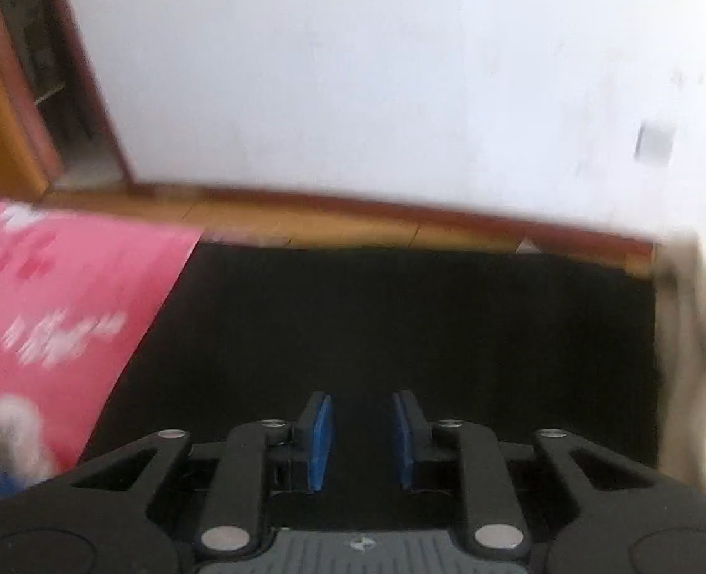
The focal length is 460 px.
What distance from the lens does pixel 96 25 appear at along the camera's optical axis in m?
1.073

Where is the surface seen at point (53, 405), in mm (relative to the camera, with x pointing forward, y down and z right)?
(332, 101, -258)

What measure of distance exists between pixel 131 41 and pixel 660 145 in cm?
136.6

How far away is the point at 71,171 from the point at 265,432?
7.328 ft

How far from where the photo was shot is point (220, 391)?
21.7cm

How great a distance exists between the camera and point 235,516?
0.061 meters

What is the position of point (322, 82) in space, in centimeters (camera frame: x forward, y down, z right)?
(99.8, -47.0, -7.2)

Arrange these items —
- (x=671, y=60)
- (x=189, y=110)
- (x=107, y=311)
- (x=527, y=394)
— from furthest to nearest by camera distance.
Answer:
(x=189, y=110)
(x=671, y=60)
(x=107, y=311)
(x=527, y=394)

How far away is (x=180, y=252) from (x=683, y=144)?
958 mm

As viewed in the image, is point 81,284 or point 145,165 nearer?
point 81,284

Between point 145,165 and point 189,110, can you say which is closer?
point 189,110

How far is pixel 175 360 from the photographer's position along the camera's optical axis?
9.29 inches

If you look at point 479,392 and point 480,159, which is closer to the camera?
point 479,392

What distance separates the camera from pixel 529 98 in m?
0.852

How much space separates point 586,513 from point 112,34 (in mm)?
1478

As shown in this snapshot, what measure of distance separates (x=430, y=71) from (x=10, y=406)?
0.920 meters

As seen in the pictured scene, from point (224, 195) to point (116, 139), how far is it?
0.472 metres

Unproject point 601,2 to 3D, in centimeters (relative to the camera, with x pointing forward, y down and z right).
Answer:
(64.5, -52.2, 45.1)

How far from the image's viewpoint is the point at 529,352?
0.202m

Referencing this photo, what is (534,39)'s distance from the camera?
2.484 ft

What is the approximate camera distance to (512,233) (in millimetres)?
1097

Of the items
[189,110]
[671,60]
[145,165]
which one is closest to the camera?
[671,60]

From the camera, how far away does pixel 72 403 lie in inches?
13.00
